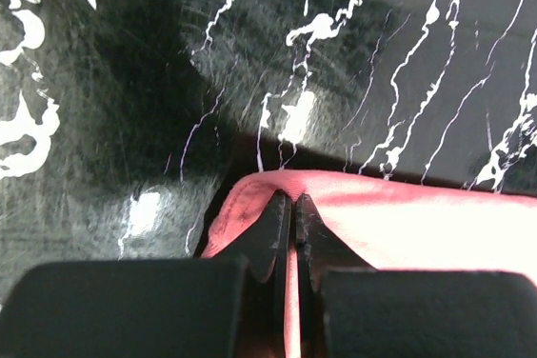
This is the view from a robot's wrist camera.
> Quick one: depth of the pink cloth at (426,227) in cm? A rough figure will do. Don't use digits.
twenty-one centimetres
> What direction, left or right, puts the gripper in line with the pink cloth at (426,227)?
right
